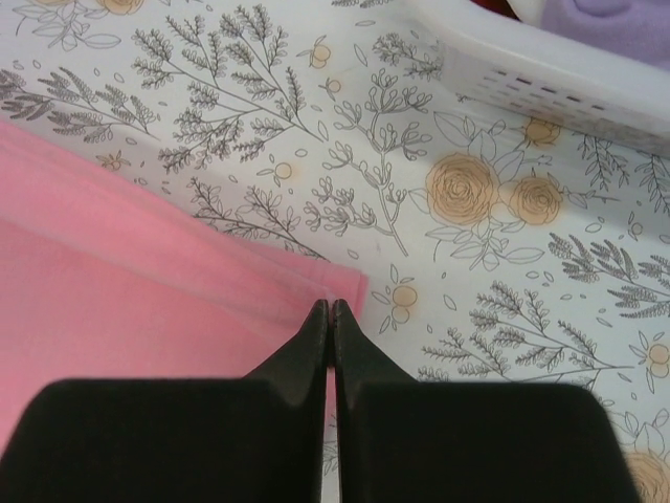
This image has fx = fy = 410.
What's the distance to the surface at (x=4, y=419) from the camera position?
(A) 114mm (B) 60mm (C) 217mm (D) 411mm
C
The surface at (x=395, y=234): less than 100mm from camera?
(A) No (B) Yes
A
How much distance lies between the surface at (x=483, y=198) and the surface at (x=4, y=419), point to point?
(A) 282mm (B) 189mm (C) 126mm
A
